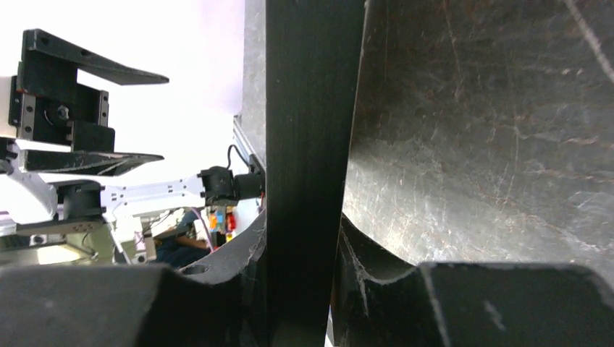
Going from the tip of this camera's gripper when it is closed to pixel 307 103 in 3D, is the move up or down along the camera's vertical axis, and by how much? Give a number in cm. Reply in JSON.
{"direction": "up", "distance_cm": 3.4}

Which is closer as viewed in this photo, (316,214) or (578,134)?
(316,214)

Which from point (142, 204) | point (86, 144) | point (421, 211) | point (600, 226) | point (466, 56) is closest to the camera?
point (600, 226)

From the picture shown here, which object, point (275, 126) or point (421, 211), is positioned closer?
point (275, 126)

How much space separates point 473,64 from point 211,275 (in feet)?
0.83

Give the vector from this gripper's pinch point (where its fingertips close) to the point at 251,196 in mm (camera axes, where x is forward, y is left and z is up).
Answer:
(602, 127, -35)

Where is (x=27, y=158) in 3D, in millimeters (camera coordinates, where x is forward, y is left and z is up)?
(289, 259, 15)

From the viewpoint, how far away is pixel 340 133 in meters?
0.08

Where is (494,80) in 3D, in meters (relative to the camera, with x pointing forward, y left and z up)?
(0.229, -0.139, 0.069)

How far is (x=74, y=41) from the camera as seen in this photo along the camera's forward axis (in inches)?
28.14

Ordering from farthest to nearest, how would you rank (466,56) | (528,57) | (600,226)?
(466,56), (528,57), (600,226)

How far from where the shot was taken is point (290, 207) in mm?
87

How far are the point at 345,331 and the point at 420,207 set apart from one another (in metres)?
0.26

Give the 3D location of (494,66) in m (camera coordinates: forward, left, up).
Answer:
(0.227, -0.138, 0.079)

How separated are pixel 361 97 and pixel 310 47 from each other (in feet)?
1.05

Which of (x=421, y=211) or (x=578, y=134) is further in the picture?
(x=421, y=211)

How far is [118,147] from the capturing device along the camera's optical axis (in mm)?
886

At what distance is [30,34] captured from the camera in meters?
0.30

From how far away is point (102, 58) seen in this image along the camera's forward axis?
0.33 metres

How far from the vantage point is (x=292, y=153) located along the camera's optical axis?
81 millimetres

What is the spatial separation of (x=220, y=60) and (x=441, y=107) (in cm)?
74.1

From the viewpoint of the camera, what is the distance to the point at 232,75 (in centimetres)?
90.7

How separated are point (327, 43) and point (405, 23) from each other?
0.27 m

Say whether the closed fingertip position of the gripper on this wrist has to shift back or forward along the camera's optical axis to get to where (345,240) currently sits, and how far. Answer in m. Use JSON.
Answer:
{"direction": "back", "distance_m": 0.052}

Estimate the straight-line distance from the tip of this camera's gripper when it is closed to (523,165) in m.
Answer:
0.17

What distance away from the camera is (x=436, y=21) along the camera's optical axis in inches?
10.51

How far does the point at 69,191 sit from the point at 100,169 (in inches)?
12.49
